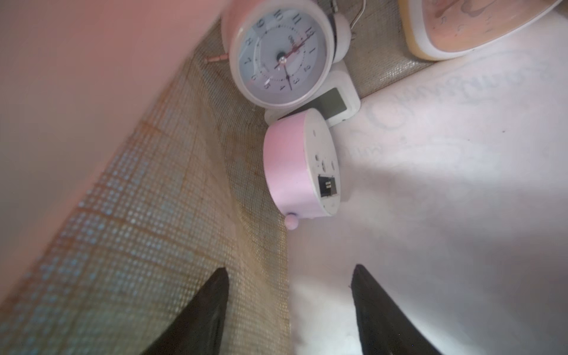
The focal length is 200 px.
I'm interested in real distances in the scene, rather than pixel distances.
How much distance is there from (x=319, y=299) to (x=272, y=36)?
0.19 meters

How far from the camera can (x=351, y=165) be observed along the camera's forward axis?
0.19 metres

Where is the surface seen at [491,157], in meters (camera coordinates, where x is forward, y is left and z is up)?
(0.140, -0.148, 0.011)

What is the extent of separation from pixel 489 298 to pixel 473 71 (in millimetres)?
158

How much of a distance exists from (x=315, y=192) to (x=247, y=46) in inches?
4.02

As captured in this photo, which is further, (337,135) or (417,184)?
(337,135)

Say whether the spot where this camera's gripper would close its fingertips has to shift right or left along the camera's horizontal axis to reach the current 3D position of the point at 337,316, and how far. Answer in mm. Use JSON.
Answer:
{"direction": "right", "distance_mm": 39}

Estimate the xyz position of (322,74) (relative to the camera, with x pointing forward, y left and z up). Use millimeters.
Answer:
(146, -29, 68)

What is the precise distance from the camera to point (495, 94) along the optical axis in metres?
0.15

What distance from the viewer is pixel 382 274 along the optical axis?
0.15 meters

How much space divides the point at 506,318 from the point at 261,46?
0.697 ft

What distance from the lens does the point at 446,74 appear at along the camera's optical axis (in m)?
0.17

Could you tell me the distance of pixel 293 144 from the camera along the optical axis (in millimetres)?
138

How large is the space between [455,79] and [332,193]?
0.457 ft

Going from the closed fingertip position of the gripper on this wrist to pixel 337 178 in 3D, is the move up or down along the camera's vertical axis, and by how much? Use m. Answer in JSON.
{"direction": "up", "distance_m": 0.047}

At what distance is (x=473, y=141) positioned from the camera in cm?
14.9

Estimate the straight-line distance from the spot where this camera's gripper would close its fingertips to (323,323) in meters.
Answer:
0.10

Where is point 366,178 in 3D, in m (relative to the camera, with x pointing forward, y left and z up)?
(0.182, -0.077, -0.004)

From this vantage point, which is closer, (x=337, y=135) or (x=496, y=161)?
(x=496, y=161)

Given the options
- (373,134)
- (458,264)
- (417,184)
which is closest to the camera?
(458,264)

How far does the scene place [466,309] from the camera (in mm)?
123

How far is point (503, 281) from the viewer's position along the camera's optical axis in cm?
11.8

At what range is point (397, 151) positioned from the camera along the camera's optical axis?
177 mm

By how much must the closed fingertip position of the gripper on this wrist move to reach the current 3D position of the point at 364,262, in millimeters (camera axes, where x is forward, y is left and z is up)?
(67, -61, -16)

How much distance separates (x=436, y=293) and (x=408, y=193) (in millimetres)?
66

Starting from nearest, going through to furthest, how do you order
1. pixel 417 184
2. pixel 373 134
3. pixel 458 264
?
1. pixel 458 264
2. pixel 417 184
3. pixel 373 134

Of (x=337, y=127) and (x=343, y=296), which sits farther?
(x=337, y=127)
